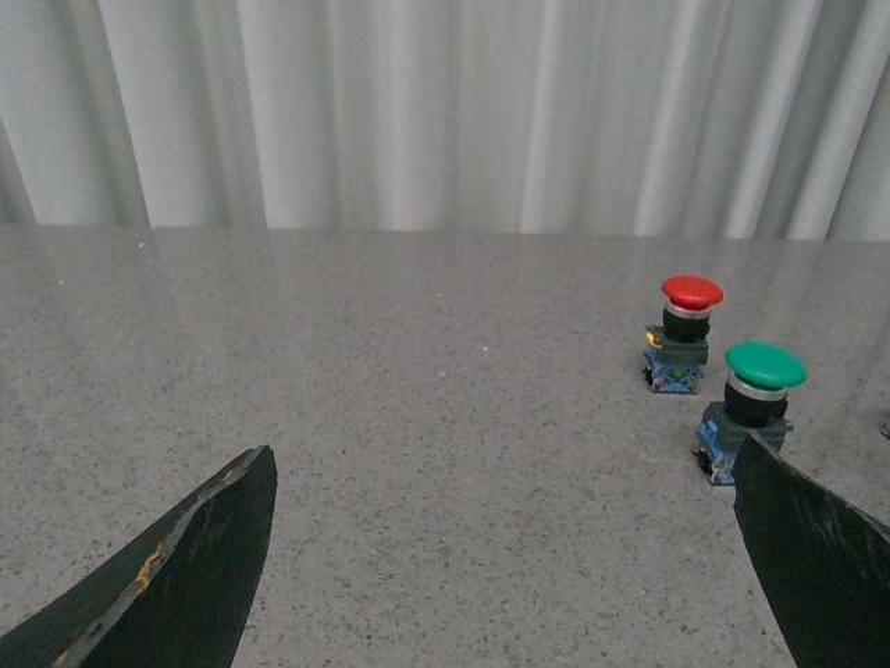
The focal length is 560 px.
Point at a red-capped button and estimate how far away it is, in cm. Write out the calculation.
Pixel: (693, 292)
Edges: (665, 292), (722, 292)
Apparent size = 722 − 665 = 57 px
Physical size ≈ 3.5 cm
Depth = focal length × physical size ÷ apparent size = 560 × 3.5 ÷ 57 = 34.4 cm
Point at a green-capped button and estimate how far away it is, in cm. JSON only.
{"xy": [758, 362], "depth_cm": 28.2}
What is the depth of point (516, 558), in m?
0.265
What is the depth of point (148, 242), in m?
0.646
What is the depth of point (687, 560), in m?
0.266
